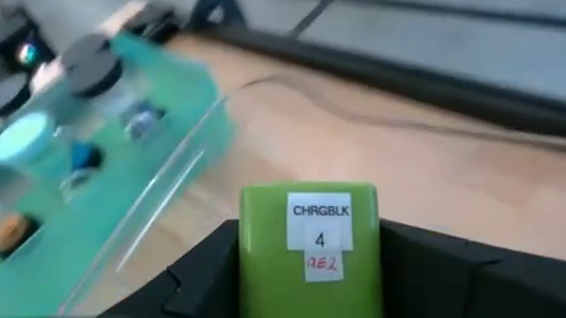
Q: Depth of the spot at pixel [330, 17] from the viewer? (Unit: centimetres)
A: About 200.3 centimetres.
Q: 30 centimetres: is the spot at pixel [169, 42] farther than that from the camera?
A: Yes.
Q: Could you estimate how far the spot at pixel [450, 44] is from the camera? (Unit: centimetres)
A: About 159.6 centimetres.
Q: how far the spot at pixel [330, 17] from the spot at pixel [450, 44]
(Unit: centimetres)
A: About 64.4 centimetres.
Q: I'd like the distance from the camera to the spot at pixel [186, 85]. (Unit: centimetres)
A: About 35.6 centimetres.
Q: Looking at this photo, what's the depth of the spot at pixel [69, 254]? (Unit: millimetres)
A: About 274 millimetres.
